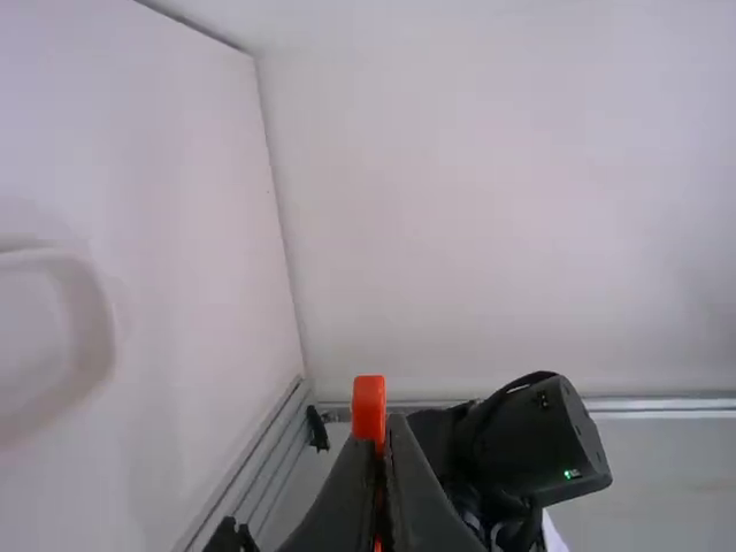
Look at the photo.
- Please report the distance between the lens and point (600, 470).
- 23.8 centimeters.
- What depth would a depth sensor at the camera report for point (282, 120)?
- The camera is 92.3 centimeters from point (282, 120).
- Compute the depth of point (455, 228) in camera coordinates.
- It's roughly 91.7 centimeters from the lens.
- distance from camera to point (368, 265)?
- Close to 97.2 centimeters.
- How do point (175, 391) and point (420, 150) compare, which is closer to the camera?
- The nearer one is point (175, 391).
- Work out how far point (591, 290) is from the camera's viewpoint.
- About 90.1 centimeters from the camera.
